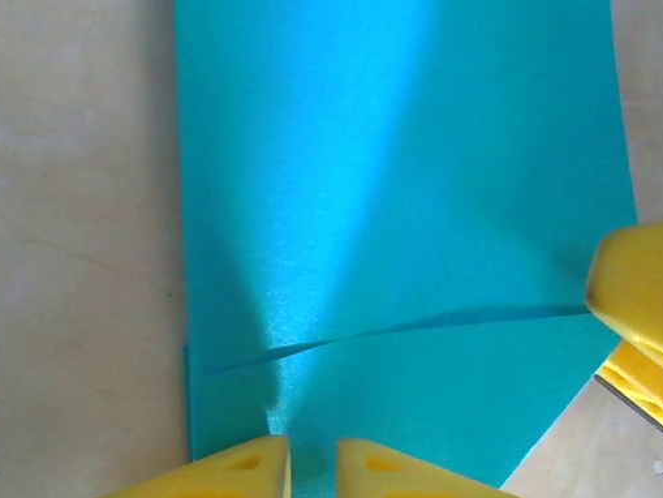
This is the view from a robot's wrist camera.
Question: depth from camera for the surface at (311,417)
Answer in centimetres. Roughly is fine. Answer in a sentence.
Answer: From where the picture was taken, the surface at (311,417) is about 9 centimetres away.

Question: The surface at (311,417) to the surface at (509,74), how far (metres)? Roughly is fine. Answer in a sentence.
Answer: Between the surface at (311,417) and the surface at (509,74), the distance is 0.09 metres.

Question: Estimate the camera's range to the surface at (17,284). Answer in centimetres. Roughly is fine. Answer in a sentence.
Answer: The distance from the camera to the surface at (17,284) is 7 centimetres.

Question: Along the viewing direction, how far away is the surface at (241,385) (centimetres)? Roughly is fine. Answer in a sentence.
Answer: From where the picture was taken, the surface at (241,385) is about 9 centimetres away.

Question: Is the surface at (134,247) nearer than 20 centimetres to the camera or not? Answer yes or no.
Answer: Yes

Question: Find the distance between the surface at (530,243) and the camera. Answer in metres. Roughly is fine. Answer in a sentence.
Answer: The depth of the surface at (530,243) is 0.12 metres.

